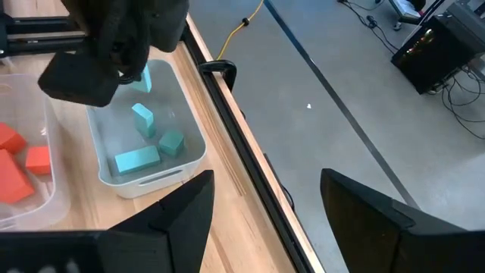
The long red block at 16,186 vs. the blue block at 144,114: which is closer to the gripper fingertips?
The blue block
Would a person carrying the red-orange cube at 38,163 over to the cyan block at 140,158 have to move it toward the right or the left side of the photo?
Right
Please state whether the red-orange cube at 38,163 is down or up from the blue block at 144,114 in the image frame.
Down
